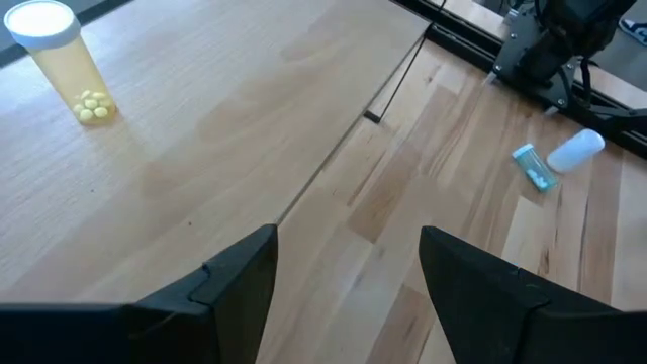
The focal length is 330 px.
Q: If the gripper were to line up with the white bottle at pixel (584, 145), would it shift left or right?
A: right
Q: How far are the gripper fingertips from the small pale medicine bottle at pixel (41, 23) (metres)?
A: about 0.168 meters
Q: How much reach is still needed along the approach axis to get level with the white bottle at pixel (584, 145) (metres)?
A: about 0.312 meters
